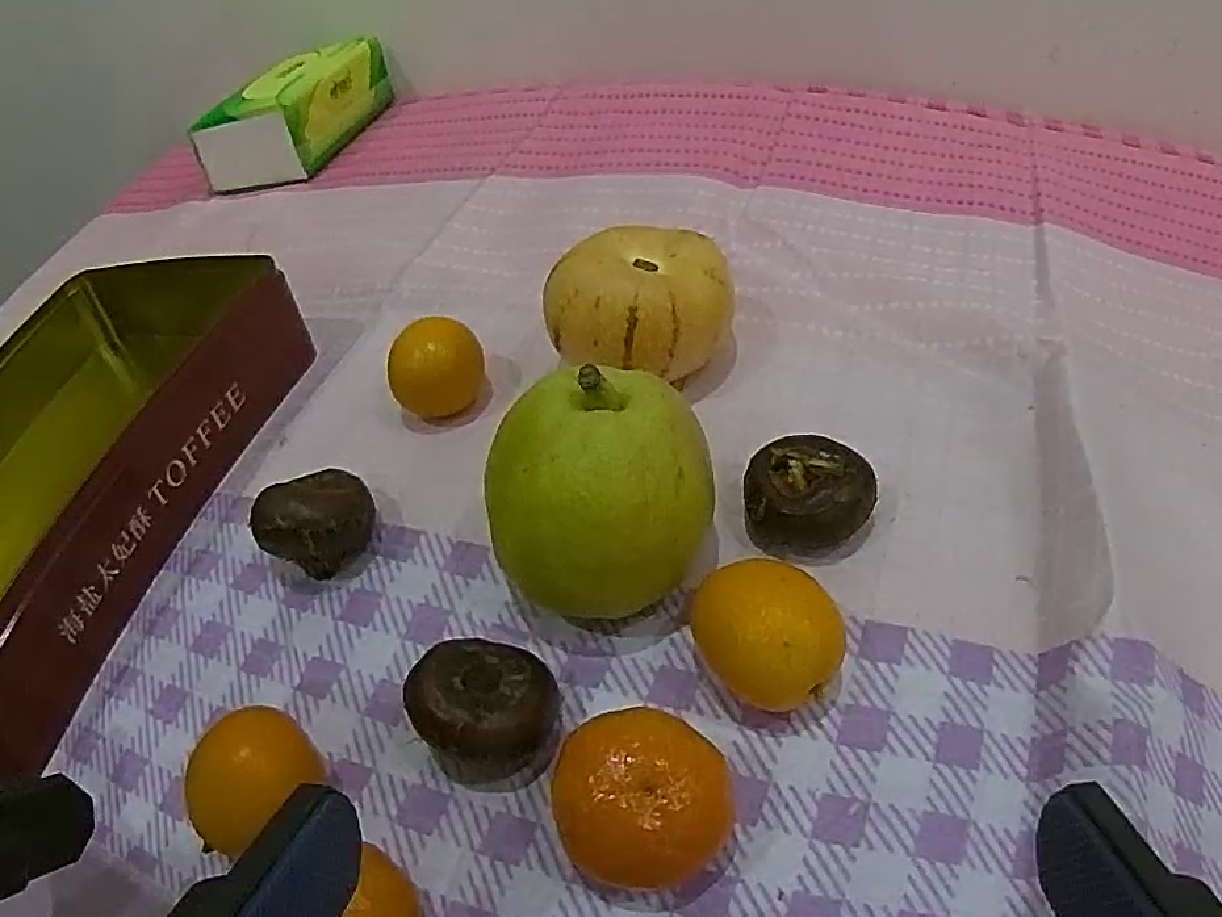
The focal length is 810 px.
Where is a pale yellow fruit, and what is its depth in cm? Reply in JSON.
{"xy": [635, 296], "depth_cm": 24.9}
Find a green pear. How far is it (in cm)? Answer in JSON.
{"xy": [598, 468], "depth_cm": 18.7}
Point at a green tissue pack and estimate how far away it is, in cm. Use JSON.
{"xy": [277, 130], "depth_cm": 42.3}
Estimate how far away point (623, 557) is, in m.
0.195
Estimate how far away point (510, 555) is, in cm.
20.6
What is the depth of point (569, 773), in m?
0.172
